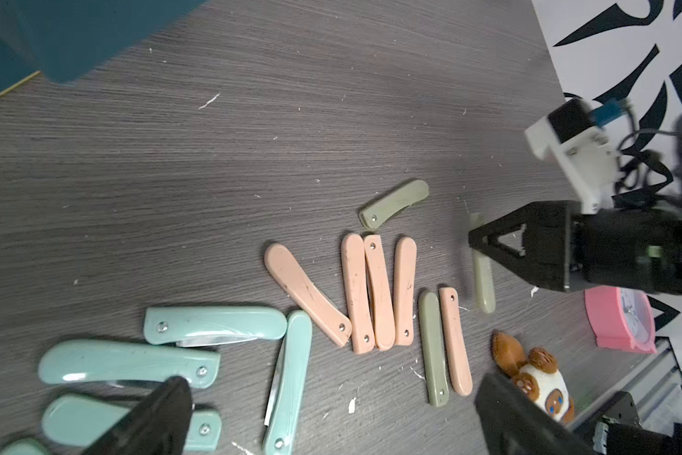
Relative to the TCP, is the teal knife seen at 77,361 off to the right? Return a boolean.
false

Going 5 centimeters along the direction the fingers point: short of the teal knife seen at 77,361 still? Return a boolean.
true

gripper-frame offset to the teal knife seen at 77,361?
14.8 centimeters to the left, then 6.1 centimeters down, then 6.3 centimeters forward

